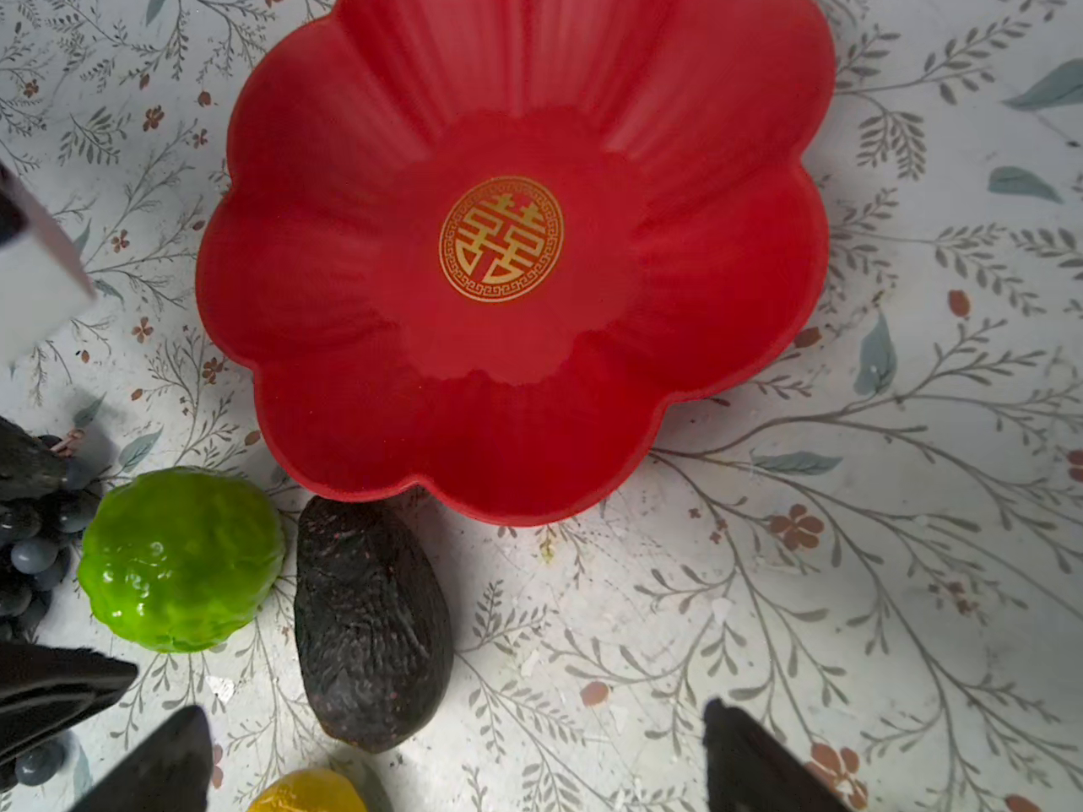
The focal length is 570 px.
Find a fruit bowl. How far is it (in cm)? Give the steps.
Position in the image: (690, 96)
Opposite edges: (216, 207), (828, 234)
Apparent size = √((828 − 216)² + (234 − 207)²) = 613 px
True size ≈ 24.2 cm
Distance from the camera = focal length × true size ÷ apparent size = 570 × 24.2 ÷ 613 = 22.5 cm
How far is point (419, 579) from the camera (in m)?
0.211
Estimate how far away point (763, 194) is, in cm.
19.6
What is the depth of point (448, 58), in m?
0.278
